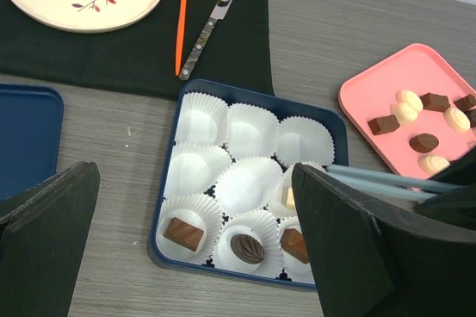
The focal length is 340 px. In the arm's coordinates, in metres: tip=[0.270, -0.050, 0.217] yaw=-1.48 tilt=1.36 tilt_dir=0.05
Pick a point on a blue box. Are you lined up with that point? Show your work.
Blue box: at (284, 108)
Going straight down, the gripper lands at: (156, 243)
Gap right in the picture ≈ 0.132 m
Gap up in the picture ≈ 0.143 m
Picture right, in the arm's axes = (cos(yaw), sin(yaw)) = (cos(-1.48), sin(-1.48)) = (0.091, -0.996)
Picture up, in the arm's axes = (-sin(yaw), cos(yaw)) = (0.996, 0.091)
Move = gap right × picture right + gap up × picture up = 0.132 × (0.091, -0.996) + 0.143 × (0.996, 0.091) = (0.154, -0.118) m
Goal = tip + move = (0.270, -0.050) + (0.154, -0.118) = (0.424, -0.168) m
Distance to move = √(0.154² + (-0.118)²) = 0.194 m
Lined up (within 0.02 m)? 0.194 ≥ 0.02, so no
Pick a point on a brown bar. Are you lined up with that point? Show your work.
Brown bar: at (182, 233)
Going straight down, the gripper lands at: (156, 243)
Gap right in the picture ≈ 0.024 m
Gap up in the picture ≈ 0.008 m
Picture right, in the arm's axes = (cos(yaw), sin(yaw)) = (cos(-1.48), sin(-1.48)) = (0.091, -0.996)
Picture up, in the arm's axes = (-sin(yaw), cos(yaw)) = (0.996, 0.091)
Move = gap right × picture right + gap up × picture up = 0.024 × (0.091, -0.996) + 0.008 × (0.996, 0.091) = (0.010, -0.023) m
Goal = tip + move = (0.270, -0.050) + (0.010, -0.023) = (0.280, -0.073) m
Distance to move = √(0.010² + (-0.023)²) = 0.025 m
Lined up (within 0.02 m)? 0.025 ≥ 0.02, so no
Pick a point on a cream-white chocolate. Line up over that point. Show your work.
Cream-white chocolate: at (404, 96)
Going straight down, the gripper lands at: (156, 243)
Gap right in the picture ≈ 0.327 m
Gap up in the picture ≈ 0.199 m
Picture right, in the arm's axes = (cos(yaw), sin(yaw)) = (cos(-1.48), sin(-1.48)) = (0.091, -0.996)
Picture up, in the arm's axes = (-sin(yaw), cos(yaw)) = (0.996, 0.091)
Move = gap right × picture right + gap up × picture up = 0.327 × (0.091, -0.996) + 0.199 × (0.996, 0.091) = (0.228, -0.308) m
Goal = tip + move = (0.270, -0.050) + (0.228, -0.308) = (0.498, -0.358) m
Distance to move = √(0.228² + (-0.308)²) = 0.383 m
Already lined up (within 0.02 m)? 0.383 ≥ 0.02, so no
